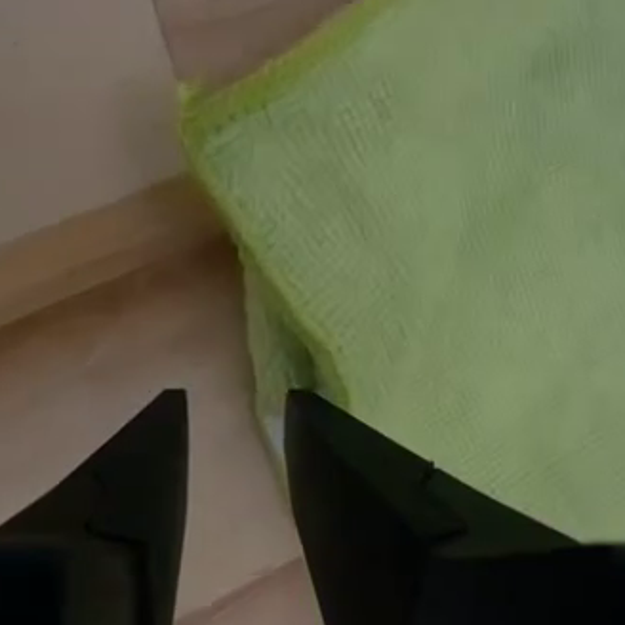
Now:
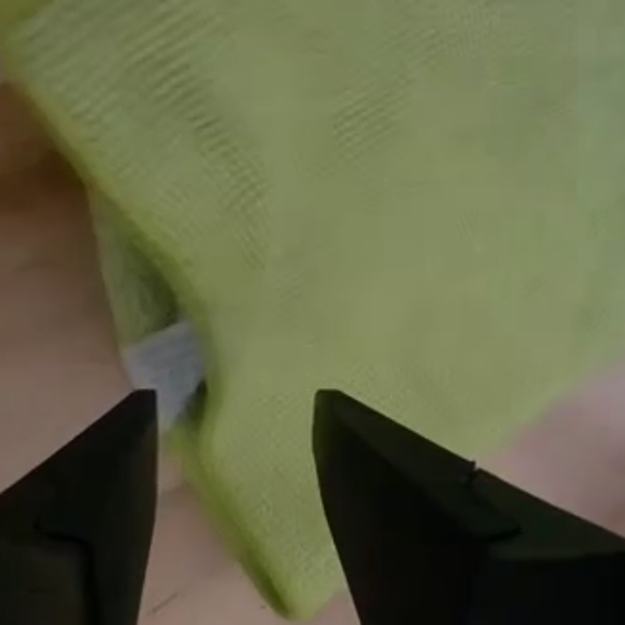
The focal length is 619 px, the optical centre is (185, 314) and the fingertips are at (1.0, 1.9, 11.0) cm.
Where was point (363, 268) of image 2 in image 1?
[498, 353]
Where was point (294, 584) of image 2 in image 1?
out of view
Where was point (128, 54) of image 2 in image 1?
[293, 154]
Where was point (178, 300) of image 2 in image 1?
[318, 372]
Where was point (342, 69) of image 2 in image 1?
[482, 168]
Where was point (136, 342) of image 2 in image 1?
[276, 414]
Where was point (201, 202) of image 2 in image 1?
[348, 283]
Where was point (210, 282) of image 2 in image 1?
[350, 357]
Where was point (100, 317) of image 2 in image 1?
[245, 393]
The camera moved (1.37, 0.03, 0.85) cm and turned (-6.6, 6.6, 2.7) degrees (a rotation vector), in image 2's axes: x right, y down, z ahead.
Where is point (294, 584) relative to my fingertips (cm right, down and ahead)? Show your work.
Same point in image 1: out of view, so can't triangulate
Depth: about 14.9 cm
Right of the camera = (x - centre x) * depth / focal length = (294 - 185) * 14.9 / 619 = 2.6 cm
Down from the camera = (y - centre y) * depth / focal length = (584 - 314) * 14.9 / 619 = 6.5 cm
Offset = (right, down, depth) - fingertips = (2.6, 6.5, 14.9) - (1.0, 1.9, 11.0) = (1.6, 4.6, 3.9) cm
Between the fingers? no
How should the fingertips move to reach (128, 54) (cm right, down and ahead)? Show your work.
Same point in image 1: (293, 154)
Lens distortion: small
Without the rotation = (293, 154) rotated by (6.6, -6.6, -2.7) degrees = (214, 74)
Parallax in x = 214 - 128 = 86 px
Pixels from centre = 214 - 185 = 29 px
Depth = (focal length * move right - pixels from centre * move ahead) / parallax = (619 * 1.37 - 29 * 0.85) / 86 = (848.03 - 24.65) / 86 = 823.38 / 86 = 9.6 cm
Right of the camera = (x - centre x) * depth / focal length = (128 - 185) * 9.6 / 619 = -0.9 cm
Down from the camera = (y - centre y) * depth / focal length = (54 - 314) * 9.6 / 619 = -4.0 cm
Offset = (right, down, depth) - fingertips = (-0.9, -4.0, 9.6) - (1.0, 1.9, 11.0) = (-1.9, -5.9, -1.4) cm
Between the fingers? no
